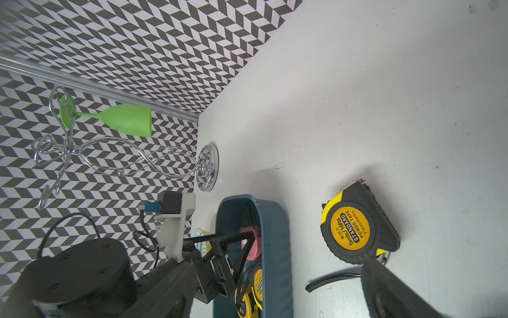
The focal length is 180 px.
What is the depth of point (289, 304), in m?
0.251
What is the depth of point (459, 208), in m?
0.151
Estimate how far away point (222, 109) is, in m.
0.558
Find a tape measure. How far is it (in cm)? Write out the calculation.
Pixel: (358, 232)
Endpoints: (327, 245), (383, 211)
Span in pixels = sqrt((383 - 327)**2 + (245 - 211)**2) = 66 px
Actual span ~ 6.7 cm
Distance from the camera = focal length * actual span / span in pixels = 180 * 6.7 / 66 = 18.3 cm
